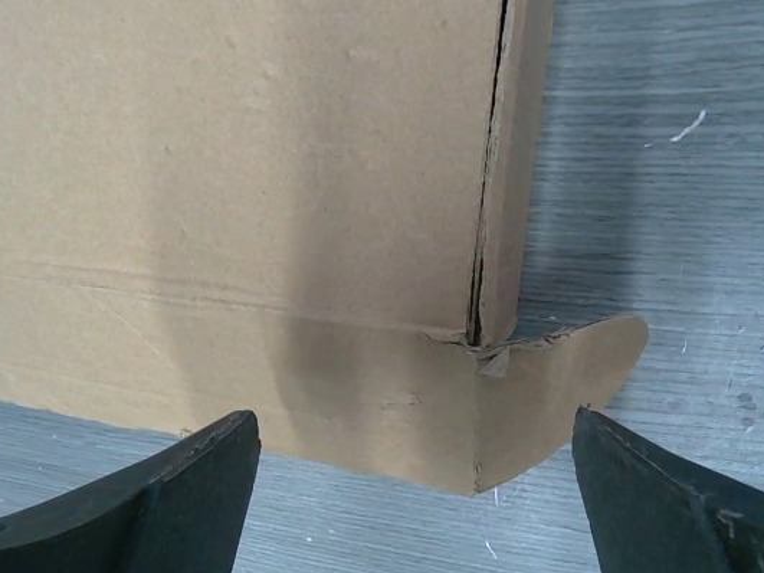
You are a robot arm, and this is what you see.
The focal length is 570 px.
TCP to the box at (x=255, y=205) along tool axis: 0.04 metres.
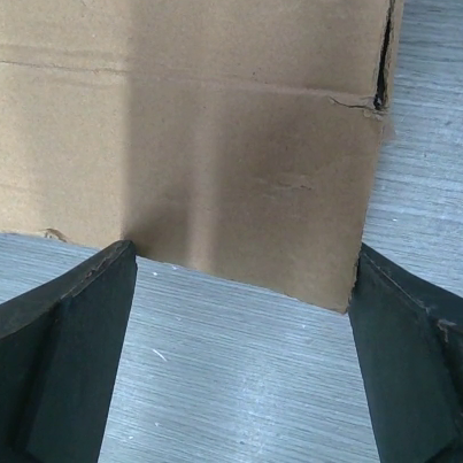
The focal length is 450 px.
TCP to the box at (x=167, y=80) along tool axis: 0.02 metres.
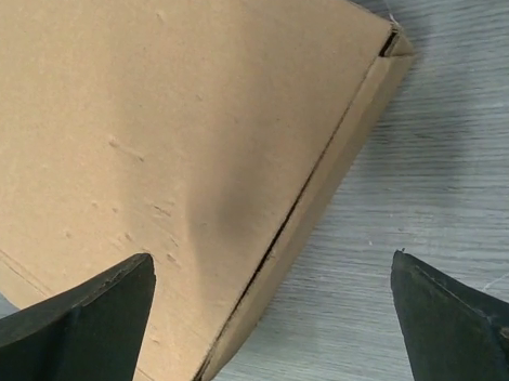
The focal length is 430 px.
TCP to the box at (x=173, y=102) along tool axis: 0.05 metres.
